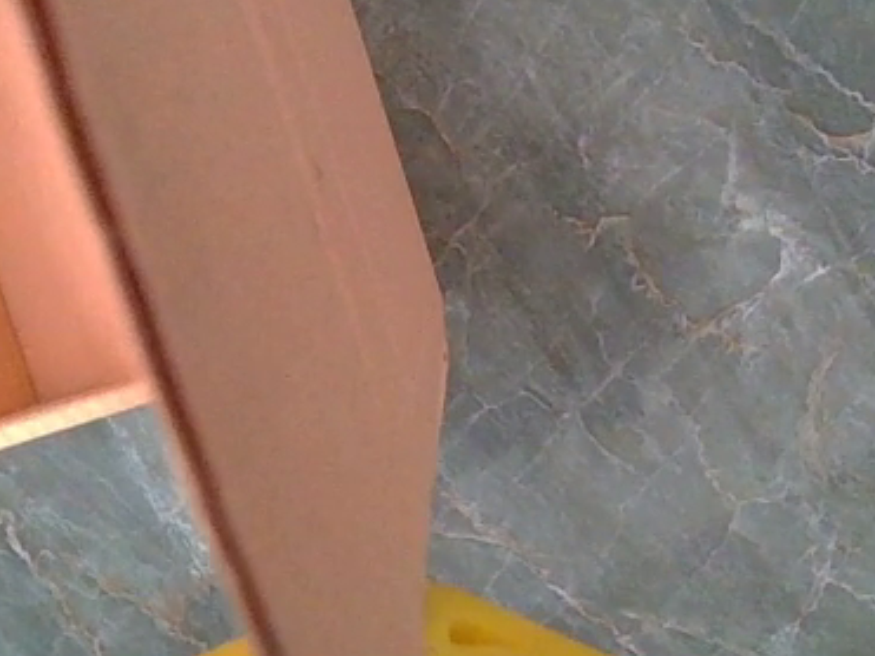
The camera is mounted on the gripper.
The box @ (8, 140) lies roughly 6.4 in from the fingertips.
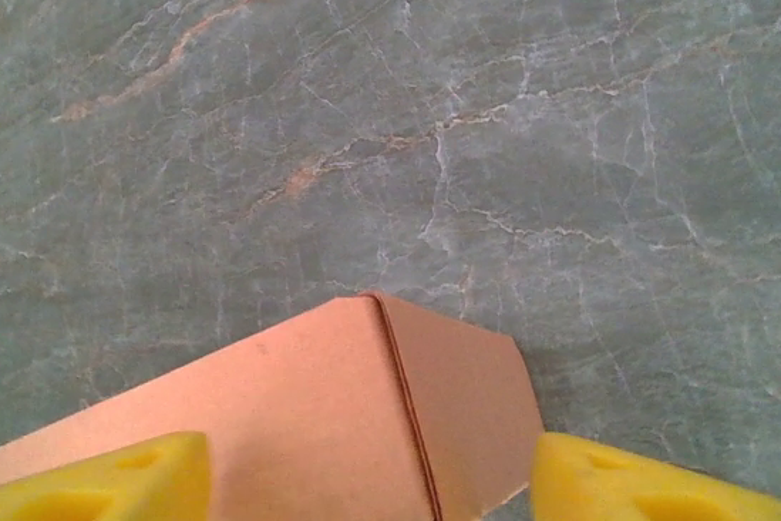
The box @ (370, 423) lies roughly 0.3 in from the fingertips.
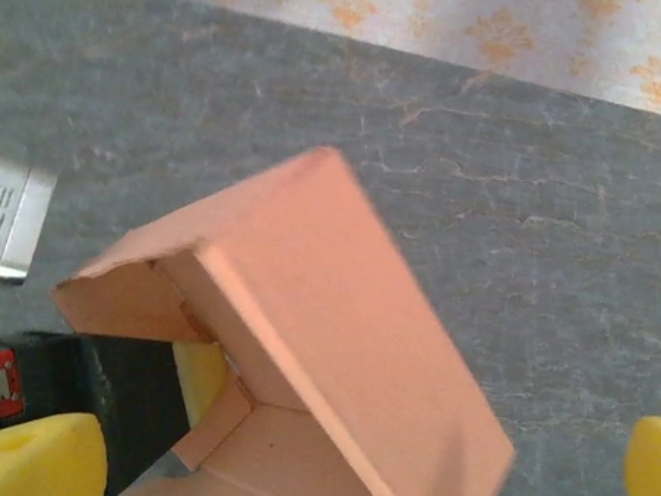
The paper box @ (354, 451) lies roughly 1.3 in from the fingertips.
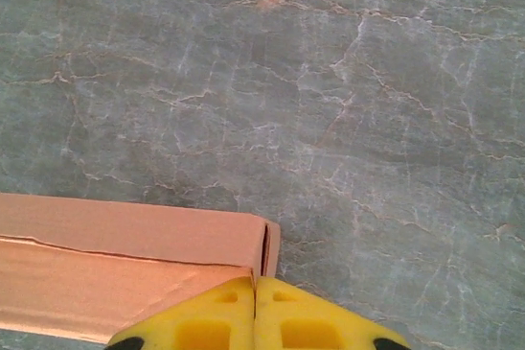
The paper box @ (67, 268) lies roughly 2.4 in from the fingertips.
